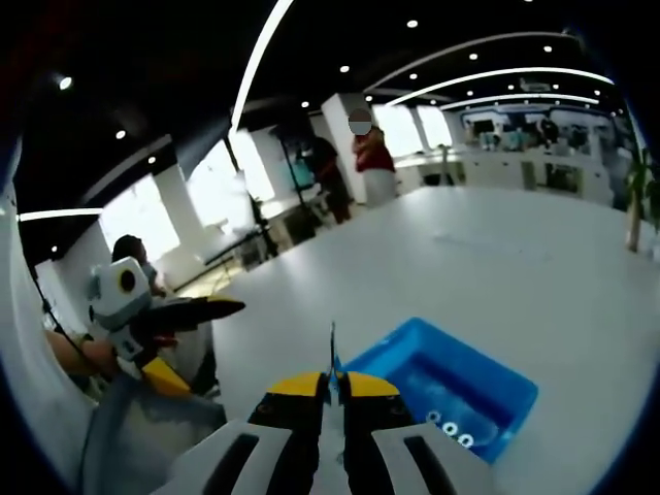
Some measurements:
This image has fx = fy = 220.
Prompt: I'm wondering how far the spot at (479,107) is from the spot at (499,139).
Options: 1.52 meters | 2.35 meters
Response: 1.52 meters

Prompt: Find which of the spot at (336,124) and the spot at (471,306) lies farther from the camera.
Options: the spot at (336,124) | the spot at (471,306)
Response: the spot at (336,124)

Prompt: What distance separates the spot at (479,107) from the camera?
Options: 2.44 meters | 5.06 meters | 3.51 meters
Response: 3.51 meters

Prompt: Could you tell me how far apart the spot at (170,213) and the spot at (471,306) really are?
Options: 2.06 meters | 9.27 meters | 0.97 meters | 4.37 meters
Response: 4.37 meters

Prompt: camera to the spot at (163,224) distance pls
Options: 1.90 meters | 3.09 meters
Response: 3.09 meters

Prompt: Range to the spot at (238,225)?
Options: 0.53 meters | 0.94 meters
Response: 0.94 meters

